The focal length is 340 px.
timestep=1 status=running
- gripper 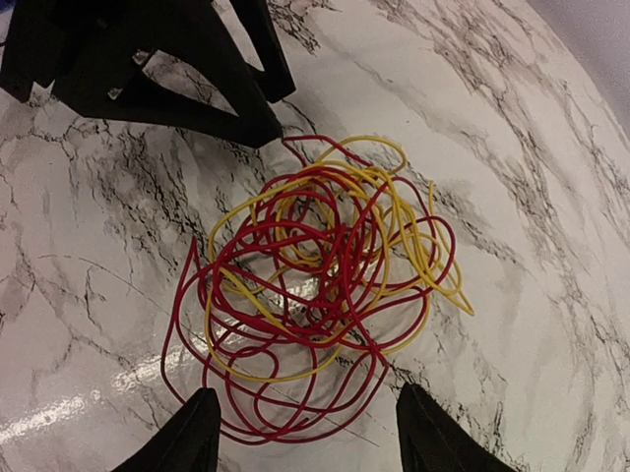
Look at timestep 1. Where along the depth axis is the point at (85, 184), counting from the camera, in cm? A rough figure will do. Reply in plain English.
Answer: It's about 17 centimetres away.
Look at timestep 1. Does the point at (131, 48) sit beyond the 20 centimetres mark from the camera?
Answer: no
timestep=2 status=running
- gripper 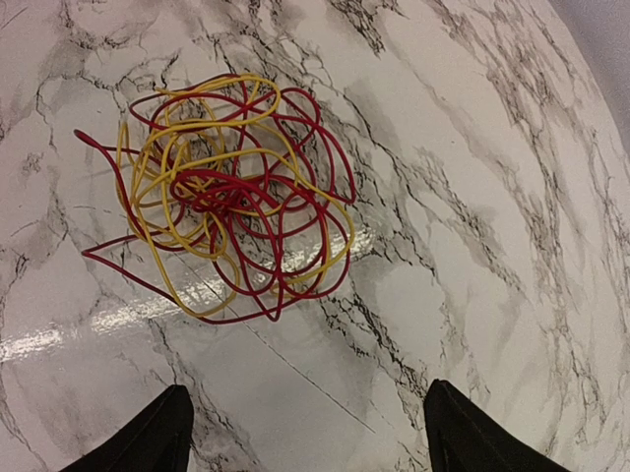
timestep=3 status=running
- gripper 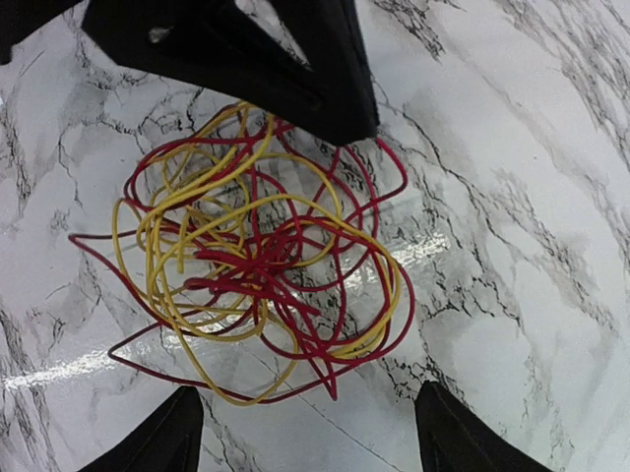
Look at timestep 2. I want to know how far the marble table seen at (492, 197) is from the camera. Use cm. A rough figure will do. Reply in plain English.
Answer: That's 21 centimetres.
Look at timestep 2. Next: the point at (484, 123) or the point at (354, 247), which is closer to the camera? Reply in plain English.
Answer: The closer one is the point at (354, 247).
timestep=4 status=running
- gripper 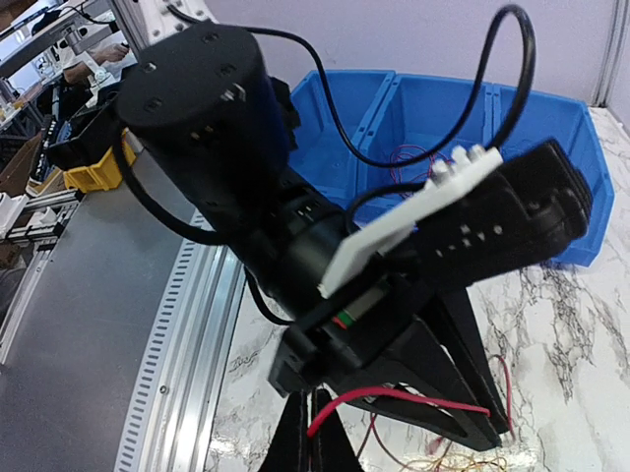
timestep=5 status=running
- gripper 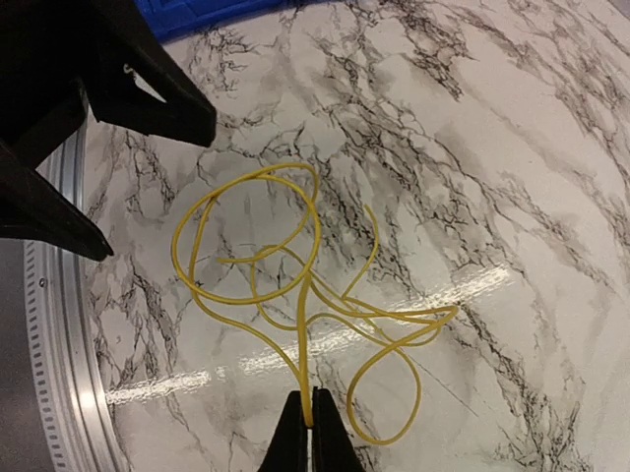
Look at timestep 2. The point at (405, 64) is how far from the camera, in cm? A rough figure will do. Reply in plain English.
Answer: 21 centimetres from the camera.
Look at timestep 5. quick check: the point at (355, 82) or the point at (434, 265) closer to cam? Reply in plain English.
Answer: The point at (434, 265) is closer.
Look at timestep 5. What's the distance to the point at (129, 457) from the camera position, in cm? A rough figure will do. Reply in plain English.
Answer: Estimated at 22 centimetres.
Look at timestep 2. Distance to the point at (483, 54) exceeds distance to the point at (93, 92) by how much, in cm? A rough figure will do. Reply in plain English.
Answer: by 7 centimetres
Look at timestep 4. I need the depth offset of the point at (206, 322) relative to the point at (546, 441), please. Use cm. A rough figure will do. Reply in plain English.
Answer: The gap is 18 centimetres.
